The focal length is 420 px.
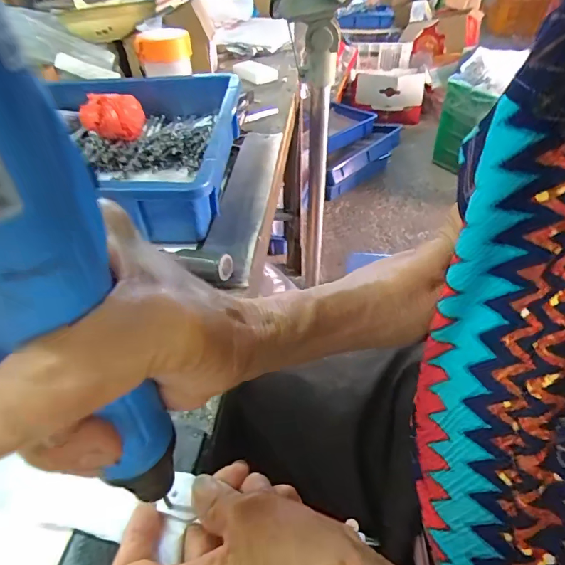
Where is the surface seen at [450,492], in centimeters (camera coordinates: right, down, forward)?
(9.5, 11.9, 23.5)

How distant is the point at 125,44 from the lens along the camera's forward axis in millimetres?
858

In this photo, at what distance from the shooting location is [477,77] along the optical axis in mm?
1743

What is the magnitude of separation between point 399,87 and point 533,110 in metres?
2.502

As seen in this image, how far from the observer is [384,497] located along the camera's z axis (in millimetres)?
326

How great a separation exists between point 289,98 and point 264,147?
0.825 feet

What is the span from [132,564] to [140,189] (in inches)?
11.17

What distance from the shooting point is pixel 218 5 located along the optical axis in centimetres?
153.8

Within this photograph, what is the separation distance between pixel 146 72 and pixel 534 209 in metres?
0.599

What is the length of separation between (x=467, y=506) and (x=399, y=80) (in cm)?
252.7

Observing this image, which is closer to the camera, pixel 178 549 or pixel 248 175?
pixel 178 549

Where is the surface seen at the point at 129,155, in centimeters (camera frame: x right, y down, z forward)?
(-19.3, -16.0, 52.4)

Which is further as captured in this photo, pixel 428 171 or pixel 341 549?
pixel 428 171

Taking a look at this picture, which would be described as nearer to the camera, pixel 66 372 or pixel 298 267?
pixel 66 372

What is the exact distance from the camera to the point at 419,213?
1.740 meters

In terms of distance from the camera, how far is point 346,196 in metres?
1.819

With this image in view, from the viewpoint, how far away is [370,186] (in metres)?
1.900

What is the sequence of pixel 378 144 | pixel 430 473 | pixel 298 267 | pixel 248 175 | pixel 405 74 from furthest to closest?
pixel 405 74, pixel 378 144, pixel 298 267, pixel 248 175, pixel 430 473

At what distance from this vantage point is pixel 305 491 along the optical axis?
342 millimetres

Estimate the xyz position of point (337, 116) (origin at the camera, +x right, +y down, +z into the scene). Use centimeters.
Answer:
(27.9, -84.1, 210.2)

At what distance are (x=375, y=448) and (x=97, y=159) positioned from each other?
1.539 feet

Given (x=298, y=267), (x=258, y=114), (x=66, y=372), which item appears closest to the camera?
(x=66, y=372)

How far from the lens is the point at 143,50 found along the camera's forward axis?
0.577 meters
